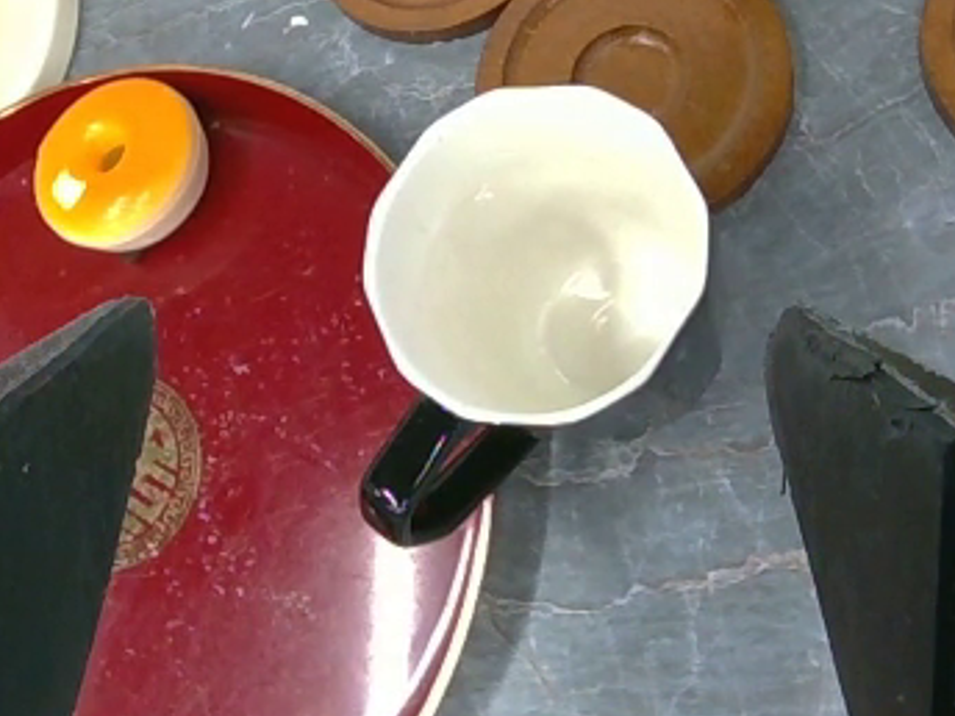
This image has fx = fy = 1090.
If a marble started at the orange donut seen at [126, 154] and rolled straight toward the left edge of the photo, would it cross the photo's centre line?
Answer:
no
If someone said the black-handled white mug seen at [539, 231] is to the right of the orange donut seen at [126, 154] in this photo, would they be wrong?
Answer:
no
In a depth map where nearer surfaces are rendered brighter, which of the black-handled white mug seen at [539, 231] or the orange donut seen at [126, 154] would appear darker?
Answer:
the orange donut
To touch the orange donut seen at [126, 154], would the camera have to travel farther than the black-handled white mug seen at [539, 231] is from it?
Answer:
yes
